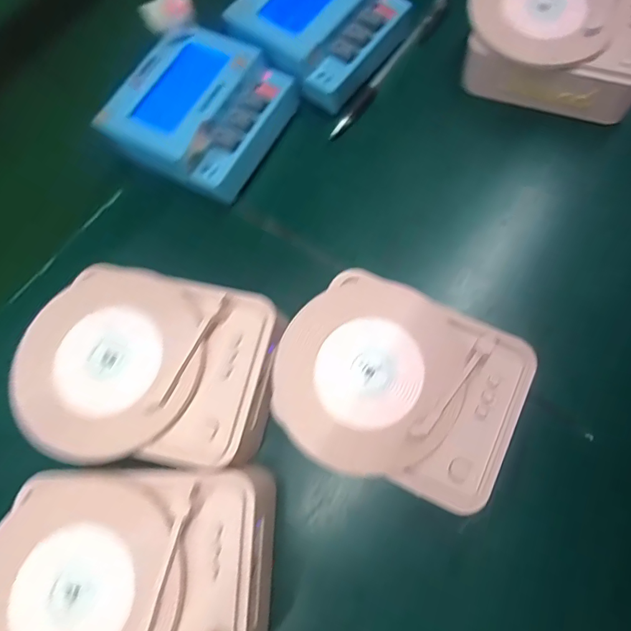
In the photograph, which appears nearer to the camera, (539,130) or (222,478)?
(222,478)

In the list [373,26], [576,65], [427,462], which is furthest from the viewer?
[373,26]

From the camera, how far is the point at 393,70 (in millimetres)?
336

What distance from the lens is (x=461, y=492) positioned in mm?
220

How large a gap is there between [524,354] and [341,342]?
101 millimetres

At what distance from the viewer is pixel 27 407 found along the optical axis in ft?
0.883

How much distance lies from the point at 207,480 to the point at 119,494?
0.144 feet

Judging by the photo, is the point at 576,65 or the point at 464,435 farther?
the point at 576,65

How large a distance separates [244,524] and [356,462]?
6.5 centimetres

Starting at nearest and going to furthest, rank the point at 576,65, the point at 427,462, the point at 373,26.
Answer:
the point at 427,462 < the point at 576,65 < the point at 373,26

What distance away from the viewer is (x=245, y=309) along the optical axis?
0.268m

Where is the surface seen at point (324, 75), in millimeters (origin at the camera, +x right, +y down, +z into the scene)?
(8, -175, 317)

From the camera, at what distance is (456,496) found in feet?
0.722

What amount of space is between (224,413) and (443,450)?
0.119 meters

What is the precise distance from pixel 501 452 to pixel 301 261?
0.181 meters

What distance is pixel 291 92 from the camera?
0.323m

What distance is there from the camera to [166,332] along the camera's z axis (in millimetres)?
266

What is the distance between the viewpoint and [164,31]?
31.6 cm

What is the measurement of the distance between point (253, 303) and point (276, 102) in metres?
0.155

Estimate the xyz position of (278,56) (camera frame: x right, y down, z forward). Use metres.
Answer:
(-0.025, -0.185, 0.316)

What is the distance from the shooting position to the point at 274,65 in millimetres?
321

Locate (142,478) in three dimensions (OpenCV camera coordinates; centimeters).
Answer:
(-8.7, 8.4, 25.3)

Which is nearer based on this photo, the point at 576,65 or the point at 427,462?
the point at 427,462
